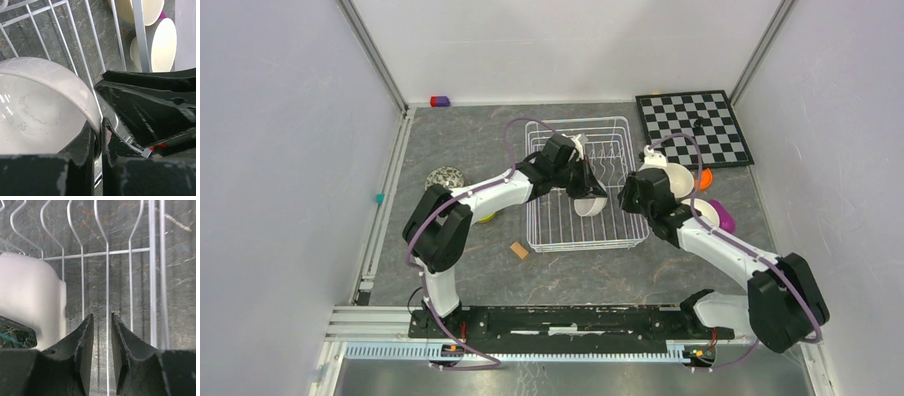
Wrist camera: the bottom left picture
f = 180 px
Is the white bowl at pixel (26, 298) on the gripper's right or left side?
A: right
B: left
Answer: B
